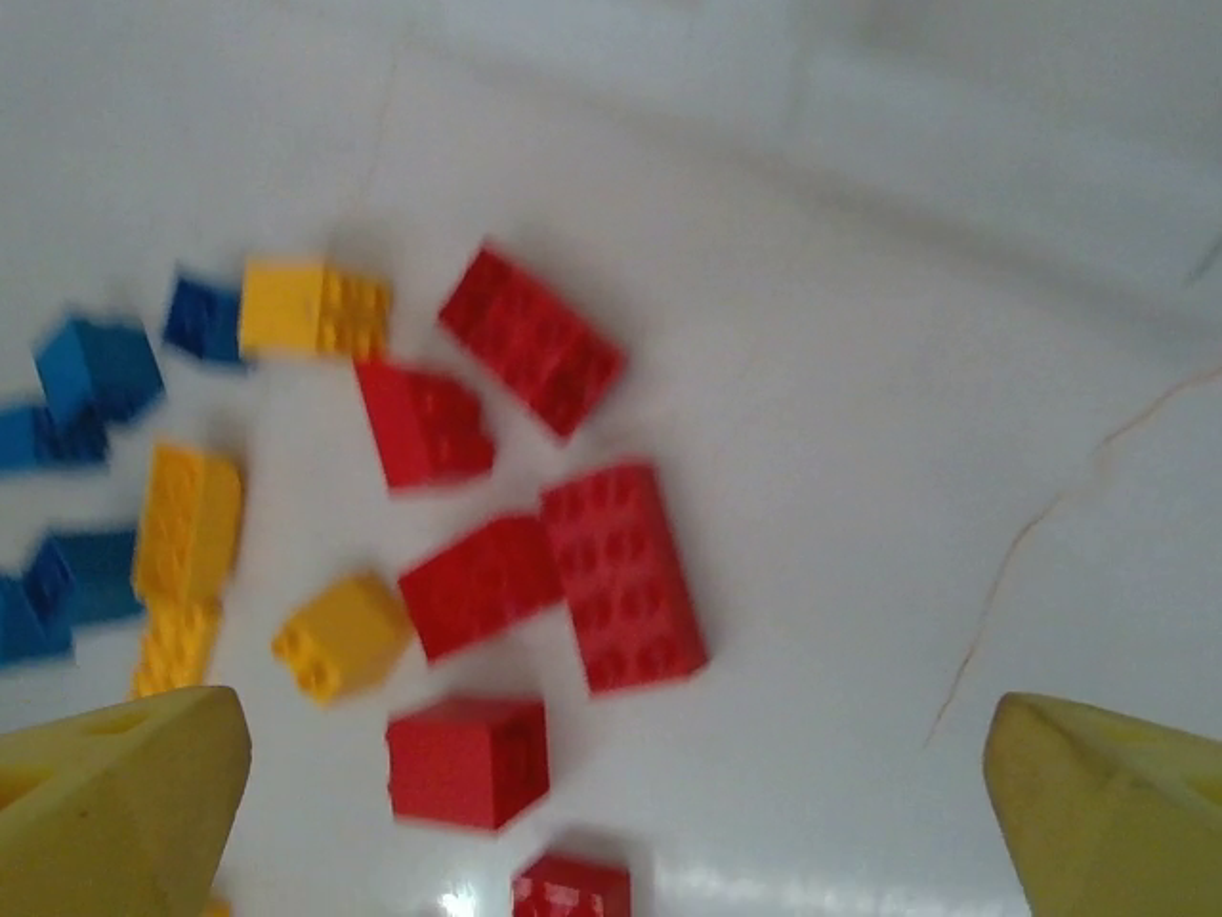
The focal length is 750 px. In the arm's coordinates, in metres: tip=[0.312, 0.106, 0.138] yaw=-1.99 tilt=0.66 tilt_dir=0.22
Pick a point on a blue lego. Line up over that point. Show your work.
Blue lego: at (96, 363)
Going straight down, the gripper lands at: (808, 601)
Gap right in the picture ≈ -0.284 m
Gap up in the picture ≈ 0.082 m
Picture right, in the arm's axes = (cos(yaw), sin(yaw)) = (cos(-1.99), sin(-1.99)) = (-0.407, -0.913)
Picture up, in the arm's axes = (-sin(yaw), cos(yaw)) = (0.913, -0.407)
Move = gap right × picture right + gap up × picture up = -0.284 × (-0.407, -0.913) + 0.082 × (0.913, -0.407) = (0.190, 0.226) m
Target = tip + move = (0.312, 0.106) + (0.190, 0.226) = (0.502, 0.332) m
Length of the move = √(0.190² + 0.226²) = 0.295 m
Lined up to begin with (within 0.02 m)? 0.295 ≥ 0.02, so no
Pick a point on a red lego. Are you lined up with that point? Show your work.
Red lego: at (516, 325)
Going straight down, the gripper lands at: (808, 601)
Gap right in the picture ≈ -0.082 m
Gap up in the picture ≈ 0.080 m
Picture right, in the arm's axes = (cos(yaw), sin(yaw)) = (cos(-1.99), sin(-1.99)) = (-0.407, -0.913)
Picture up, in the arm's axes = (-sin(yaw), cos(yaw)) = (0.913, -0.407)
Move = gap right × picture right + gap up × picture up = -0.082 × (-0.407, -0.913) + 0.080 × (0.913, -0.407) = (0.106, 0.042) m
Target = tip + move = (0.312, 0.106) + (0.106, 0.042) = (0.418, 0.148) m
Length of the move = √(0.106² + 0.042²) = 0.114 m
Lined up (within 0.02 m)? 0.114 ≥ 0.02, so no
